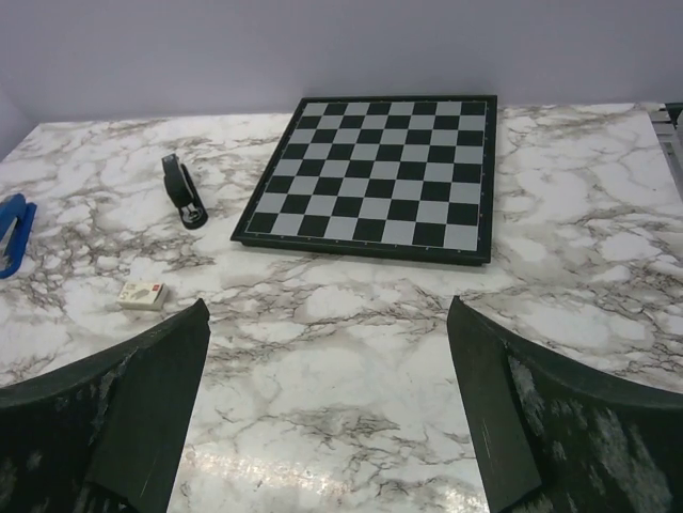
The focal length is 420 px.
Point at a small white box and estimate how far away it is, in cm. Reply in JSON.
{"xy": [139, 296], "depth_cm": 50.9}
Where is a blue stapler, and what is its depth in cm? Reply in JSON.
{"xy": [17, 213], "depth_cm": 64.7}
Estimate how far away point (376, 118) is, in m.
0.641
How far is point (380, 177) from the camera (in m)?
0.557
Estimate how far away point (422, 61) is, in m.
0.621
